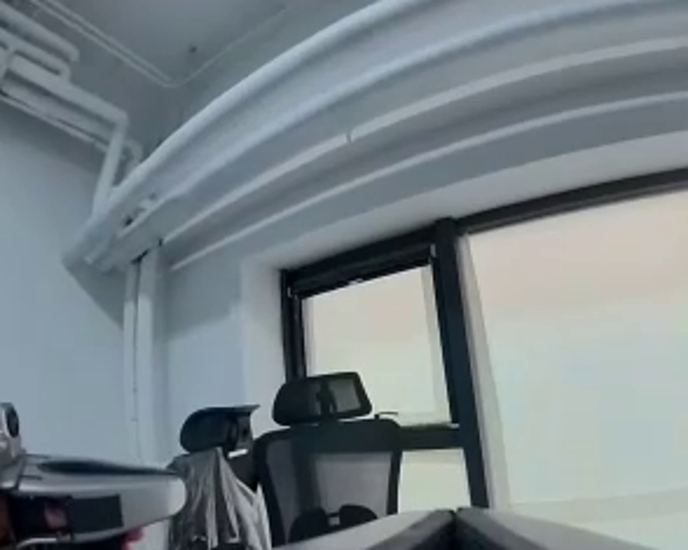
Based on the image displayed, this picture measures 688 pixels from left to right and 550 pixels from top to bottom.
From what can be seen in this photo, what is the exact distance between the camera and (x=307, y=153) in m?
1.43

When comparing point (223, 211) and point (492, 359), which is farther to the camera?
point (223, 211)

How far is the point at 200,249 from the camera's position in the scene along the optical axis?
6.925ft

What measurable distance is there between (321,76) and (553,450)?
1.51 metres

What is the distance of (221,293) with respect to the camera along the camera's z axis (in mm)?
1899

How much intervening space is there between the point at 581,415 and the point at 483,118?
1181mm

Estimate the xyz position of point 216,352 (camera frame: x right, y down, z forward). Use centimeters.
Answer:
(-66.1, 37.4, 181.9)

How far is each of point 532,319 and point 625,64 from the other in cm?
99.2

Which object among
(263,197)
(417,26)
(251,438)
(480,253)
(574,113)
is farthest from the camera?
(263,197)

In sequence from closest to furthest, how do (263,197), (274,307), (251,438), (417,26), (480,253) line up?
(417,26) < (251,438) < (480,253) < (263,197) < (274,307)

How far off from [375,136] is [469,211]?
48.5 centimetres

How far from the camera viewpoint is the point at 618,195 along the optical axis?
109.8cm

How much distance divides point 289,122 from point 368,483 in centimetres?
125.6

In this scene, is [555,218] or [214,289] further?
[214,289]

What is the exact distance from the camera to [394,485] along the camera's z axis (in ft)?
3.43

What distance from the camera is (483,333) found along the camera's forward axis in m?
1.33

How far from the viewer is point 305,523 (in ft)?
3.36

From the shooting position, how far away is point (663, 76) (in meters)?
0.83

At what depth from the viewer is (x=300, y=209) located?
5.468 ft

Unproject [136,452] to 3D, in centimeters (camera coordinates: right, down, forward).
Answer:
(-120.1, 91.3, 178.8)

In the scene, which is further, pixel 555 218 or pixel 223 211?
pixel 223 211

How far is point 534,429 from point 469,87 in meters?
1.27

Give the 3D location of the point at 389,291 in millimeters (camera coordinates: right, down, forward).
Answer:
(208, 73, 1644)
